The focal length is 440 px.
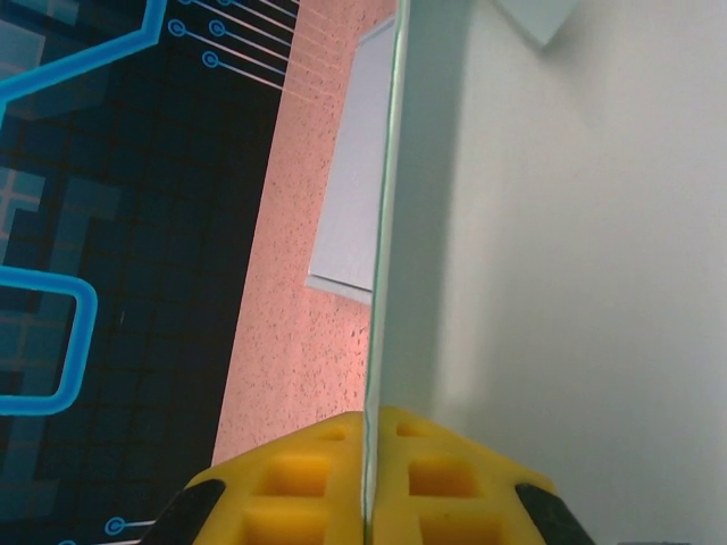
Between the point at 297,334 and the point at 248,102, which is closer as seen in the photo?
the point at 297,334

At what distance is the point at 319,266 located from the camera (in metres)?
0.256

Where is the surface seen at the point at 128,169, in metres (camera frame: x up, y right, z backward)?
(0.104, -0.239, -0.447)

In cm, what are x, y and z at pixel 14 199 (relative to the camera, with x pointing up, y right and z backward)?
(6.7, -32.0, -40.1)

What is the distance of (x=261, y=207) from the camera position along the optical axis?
508 millimetres

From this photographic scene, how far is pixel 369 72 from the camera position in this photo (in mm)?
245

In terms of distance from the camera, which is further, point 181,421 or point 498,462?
point 181,421

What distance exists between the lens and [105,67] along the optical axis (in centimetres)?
43.5

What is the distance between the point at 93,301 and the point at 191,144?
0.190m

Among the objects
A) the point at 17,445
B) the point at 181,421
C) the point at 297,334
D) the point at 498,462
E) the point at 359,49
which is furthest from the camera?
the point at 181,421

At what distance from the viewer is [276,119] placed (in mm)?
524

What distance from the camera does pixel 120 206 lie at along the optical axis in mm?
444

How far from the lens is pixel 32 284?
1.341ft

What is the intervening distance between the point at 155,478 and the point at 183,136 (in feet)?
1.199

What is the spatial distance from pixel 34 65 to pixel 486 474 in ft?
1.708

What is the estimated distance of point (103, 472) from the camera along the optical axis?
440 millimetres

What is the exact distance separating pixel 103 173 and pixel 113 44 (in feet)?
0.424

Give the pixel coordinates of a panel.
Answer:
[568, 285]
